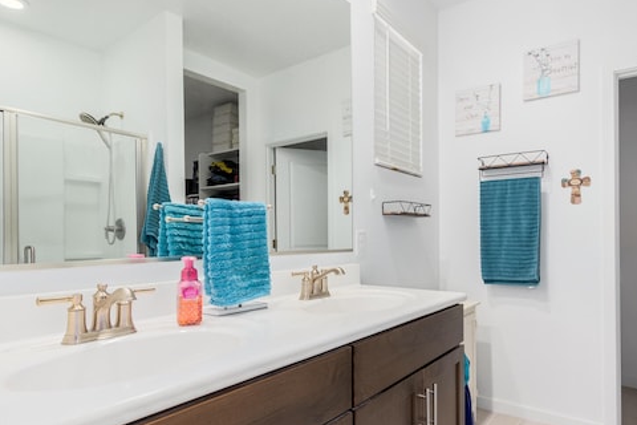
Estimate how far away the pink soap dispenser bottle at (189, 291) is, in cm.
104.2
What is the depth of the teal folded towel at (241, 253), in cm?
119.6
